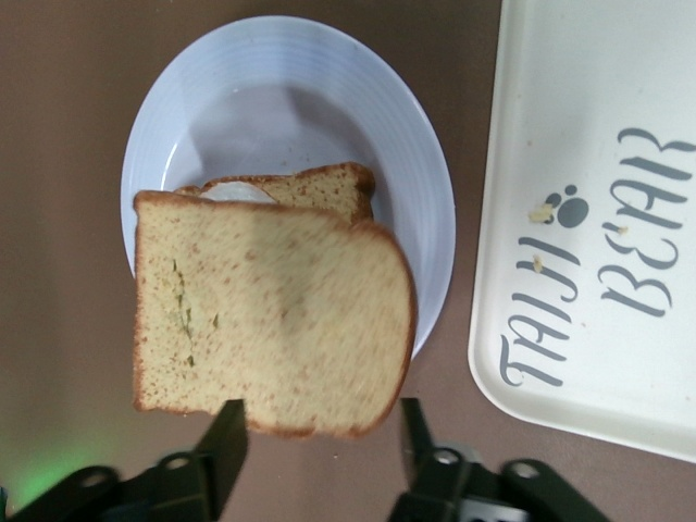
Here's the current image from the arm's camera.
**Between the lavender-white plate seen at 303,98 and the surface at 297,448, what's closest to the camera? Reply in plain English.**
The lavender-white plate seen at 303,98 and the surface at 297,448 differ in depth, and the closer of them is the lavender-white plate seen at 303,98.

**What's the straight distance from the surface at 374,160 over to the lavender-white plate seen at 303,98? Roughly is fine. Reply in plain English.**
The lavender-white plate seen at 303,98 lies at a distance from the surface at 374,160 of about 52 mm.

**Does the gap between the lens and the surface at 608,501 exceed 90 mm? Yes or no?**
Yes.

**Where along the depth axis is the surface at 136,170, counting from the camera? Roughly is fine. Reply in plain English.**
Along the camera's viewing axis, the surface at 136,170 is 268 mm out.

**Depth ordering question: the surface at 41,108 in front of the surface at 305,320 relative to the camera? Yes or no?**
No.

